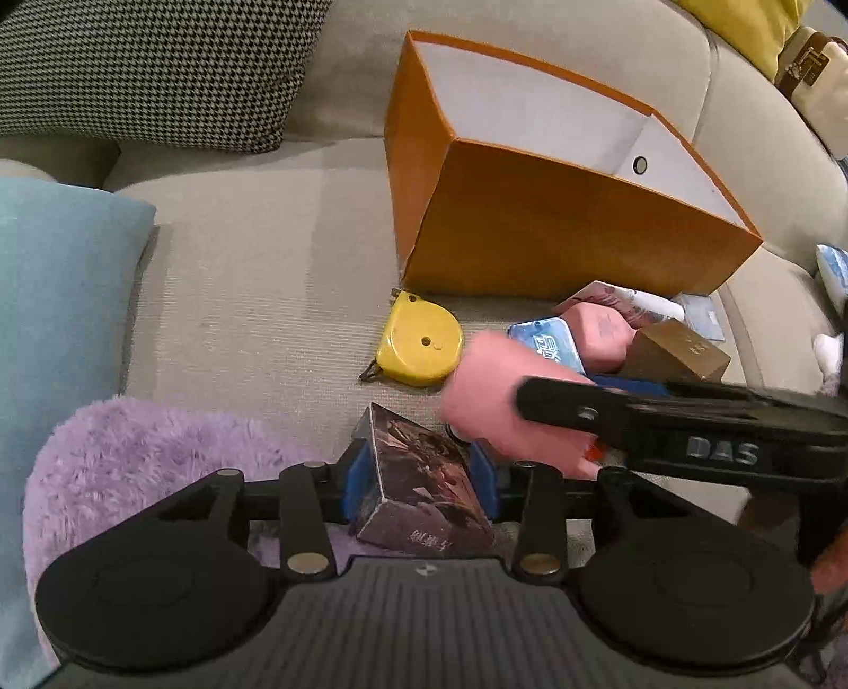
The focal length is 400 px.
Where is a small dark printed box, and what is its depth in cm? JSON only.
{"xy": [418, 485], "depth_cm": 12.8}
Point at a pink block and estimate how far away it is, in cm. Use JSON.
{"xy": [599, 333], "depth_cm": 24.2}
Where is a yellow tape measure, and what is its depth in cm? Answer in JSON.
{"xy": [418, 345], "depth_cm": 22.7}
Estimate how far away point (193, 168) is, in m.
0.268
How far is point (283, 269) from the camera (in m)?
0.250
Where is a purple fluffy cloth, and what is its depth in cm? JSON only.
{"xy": [154, 461], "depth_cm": 12.3}
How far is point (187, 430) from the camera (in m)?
0.143
